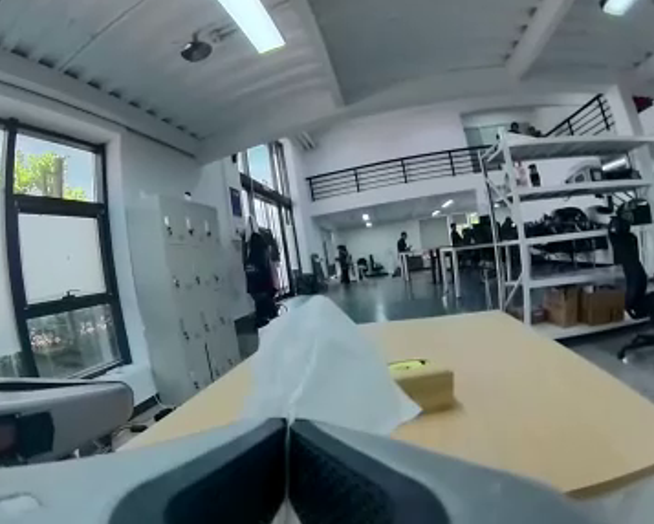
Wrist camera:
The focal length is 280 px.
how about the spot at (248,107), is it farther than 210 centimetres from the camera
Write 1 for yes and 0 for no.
1

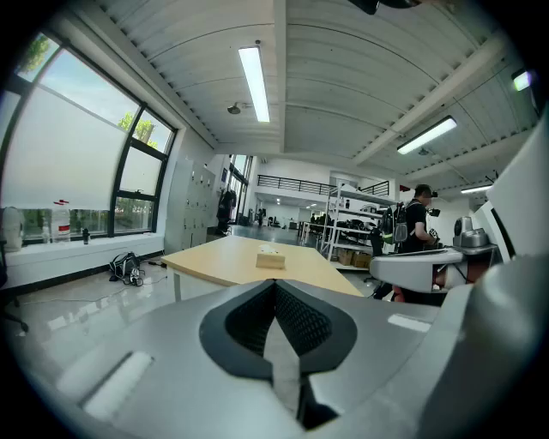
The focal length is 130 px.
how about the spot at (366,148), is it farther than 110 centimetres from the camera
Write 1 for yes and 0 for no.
1

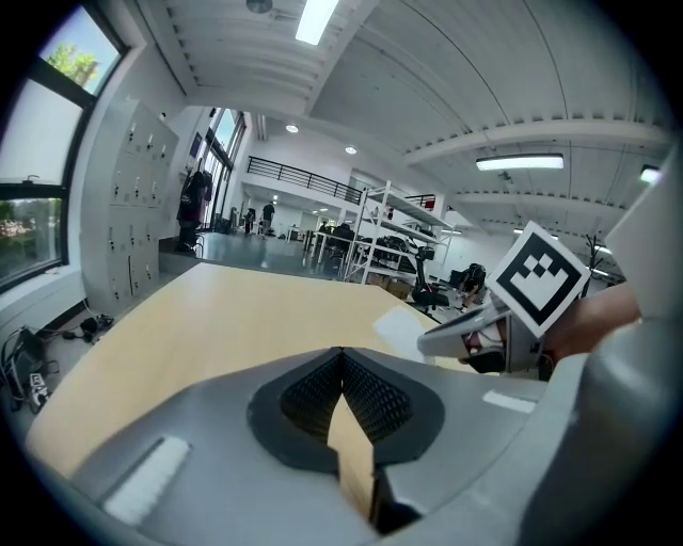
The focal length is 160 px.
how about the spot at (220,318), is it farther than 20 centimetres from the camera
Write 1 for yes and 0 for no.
1

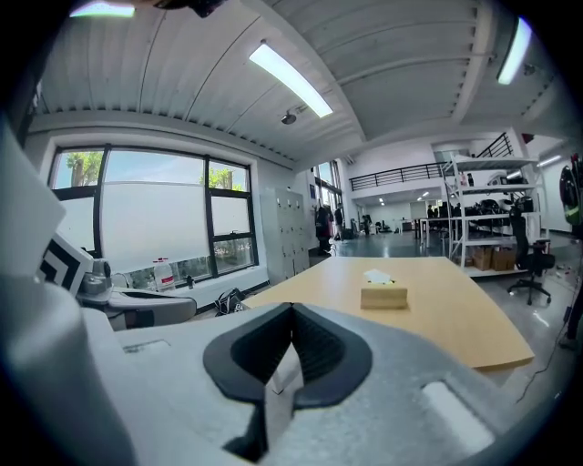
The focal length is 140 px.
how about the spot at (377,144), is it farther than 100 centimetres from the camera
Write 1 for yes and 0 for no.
1

